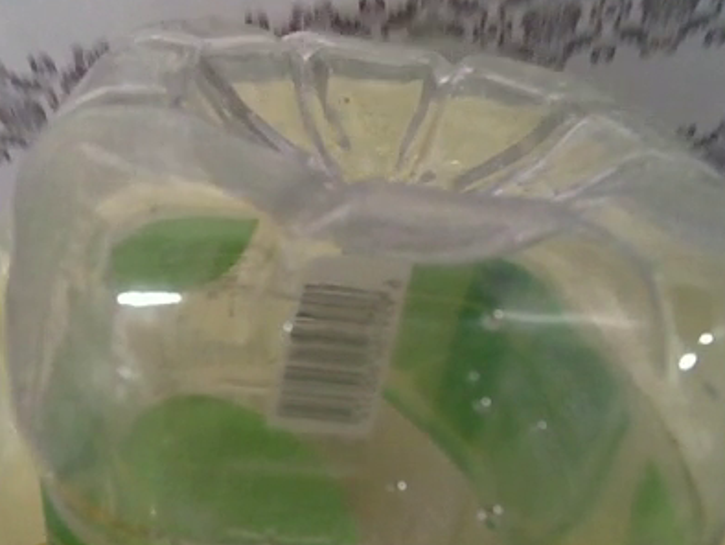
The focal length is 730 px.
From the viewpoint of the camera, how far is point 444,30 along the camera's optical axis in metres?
0.384

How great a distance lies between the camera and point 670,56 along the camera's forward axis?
1.347 ft

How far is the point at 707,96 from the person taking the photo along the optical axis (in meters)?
0.438

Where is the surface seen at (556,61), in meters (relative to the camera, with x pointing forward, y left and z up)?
(0.407, -0.106, 0.115)

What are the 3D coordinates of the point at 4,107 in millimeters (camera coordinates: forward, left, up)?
(401, 204, 94)

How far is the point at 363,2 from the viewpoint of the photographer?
366 mm

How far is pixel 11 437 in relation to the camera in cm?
23.3

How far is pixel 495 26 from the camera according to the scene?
38.5 centimetres

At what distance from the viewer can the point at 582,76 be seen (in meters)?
0.417

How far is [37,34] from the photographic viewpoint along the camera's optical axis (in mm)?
363

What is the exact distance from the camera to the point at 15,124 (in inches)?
16.22
